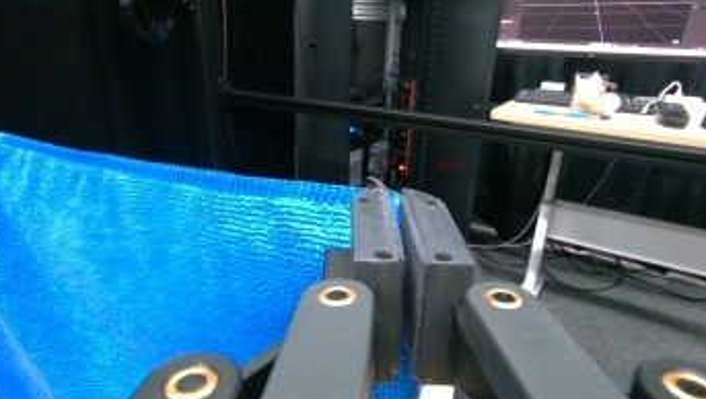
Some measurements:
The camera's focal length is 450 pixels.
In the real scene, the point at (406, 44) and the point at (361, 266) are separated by 6 ft, point to point.
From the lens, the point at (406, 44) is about 6 ft away.
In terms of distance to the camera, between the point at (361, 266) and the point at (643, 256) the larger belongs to the point at (643, 256).
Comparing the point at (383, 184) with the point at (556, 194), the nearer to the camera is the point at (556, 194).
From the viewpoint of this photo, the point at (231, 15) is 5 ft away.
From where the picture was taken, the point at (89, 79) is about 4 ft away.
